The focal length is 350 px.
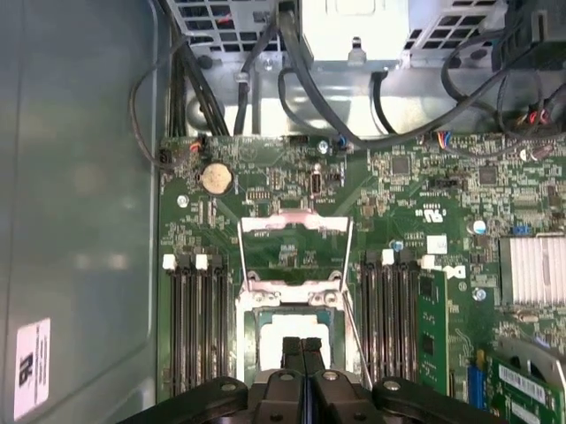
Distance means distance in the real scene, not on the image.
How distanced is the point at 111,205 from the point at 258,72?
0.471 feet

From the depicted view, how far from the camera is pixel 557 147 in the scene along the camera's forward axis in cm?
23.3

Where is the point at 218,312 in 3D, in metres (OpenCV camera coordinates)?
(-0.040, 0.062, 0.227)

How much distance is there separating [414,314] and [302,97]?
0.546ft

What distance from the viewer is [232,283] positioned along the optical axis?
9.11 inches

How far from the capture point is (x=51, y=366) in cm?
13.2

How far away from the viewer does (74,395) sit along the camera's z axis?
147mm

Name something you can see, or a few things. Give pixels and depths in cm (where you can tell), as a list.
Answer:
- thin wire locking lever [353, 332]
- green motherboard [416, 177]: 23.4 cm
- thin silvery-grey cpu cover [297, 216]: 22.8 cm

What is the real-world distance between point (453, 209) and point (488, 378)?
104 mm

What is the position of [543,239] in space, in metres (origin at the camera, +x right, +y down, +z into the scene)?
(0.168, 0.015, 0.222)

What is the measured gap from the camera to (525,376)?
176 millimetres

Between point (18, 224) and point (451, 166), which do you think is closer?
point (18, 224)

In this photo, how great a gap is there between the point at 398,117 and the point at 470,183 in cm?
6.6

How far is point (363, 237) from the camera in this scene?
0.232m

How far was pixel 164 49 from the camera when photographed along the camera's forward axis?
0.791ft

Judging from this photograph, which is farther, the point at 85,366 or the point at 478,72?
the point at 478,72

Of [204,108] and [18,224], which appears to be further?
[204,108]

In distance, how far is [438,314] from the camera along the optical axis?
0.200 m
